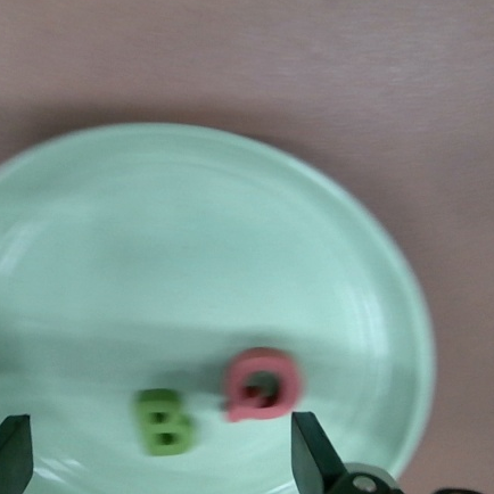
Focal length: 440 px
### what's the side-to-side gap from the fingers to the pale green round plastic plate at (128, 255)
Left by 0.5 inches.

### how far till the fingertips are even with the pale green round plastic plate at (128, 255)
[A] 6.3 inches
[B] 1.6 inches
[C] 3.2 inches
[D] 0.8 inches
D

